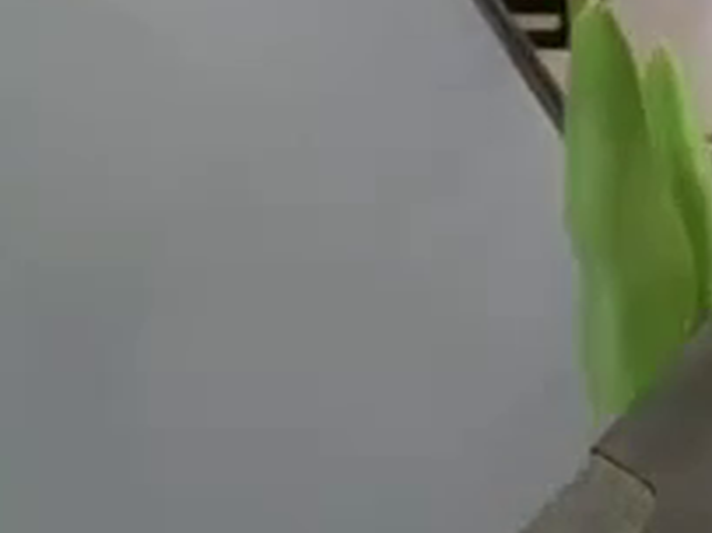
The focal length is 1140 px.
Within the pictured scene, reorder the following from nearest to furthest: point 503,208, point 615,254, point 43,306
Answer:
1. point 615,254
2. point 43,306
3. point 503,208

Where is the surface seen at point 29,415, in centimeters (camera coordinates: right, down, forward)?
(-9.9, 4.6, 40.6)

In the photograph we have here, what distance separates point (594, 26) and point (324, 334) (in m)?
0.320

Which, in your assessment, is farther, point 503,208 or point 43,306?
point 503,208

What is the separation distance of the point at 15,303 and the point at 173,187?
8.2 centimetres

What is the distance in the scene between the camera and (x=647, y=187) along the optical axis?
138 millimetres

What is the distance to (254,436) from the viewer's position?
41.3 centimetres

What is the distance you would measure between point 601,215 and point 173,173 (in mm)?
371

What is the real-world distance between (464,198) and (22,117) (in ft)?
0.595

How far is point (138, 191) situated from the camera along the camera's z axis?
48.7cm

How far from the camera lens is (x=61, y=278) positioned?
1.471 feet

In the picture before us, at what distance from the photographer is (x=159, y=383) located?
0.421 meters

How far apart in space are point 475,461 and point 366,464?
38 mm

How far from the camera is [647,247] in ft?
0.460

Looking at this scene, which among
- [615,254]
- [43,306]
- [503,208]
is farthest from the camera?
[503,208]

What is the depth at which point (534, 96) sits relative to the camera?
585mm

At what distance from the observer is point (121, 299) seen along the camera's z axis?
446mm

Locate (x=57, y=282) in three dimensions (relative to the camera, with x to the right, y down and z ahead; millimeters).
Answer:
(-101, 4, 447)

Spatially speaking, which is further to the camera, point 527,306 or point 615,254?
point 527,306

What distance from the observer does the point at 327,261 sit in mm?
477

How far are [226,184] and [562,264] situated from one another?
14.5 cm

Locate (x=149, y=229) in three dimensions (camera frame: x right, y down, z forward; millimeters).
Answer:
(-75, -15, 472)
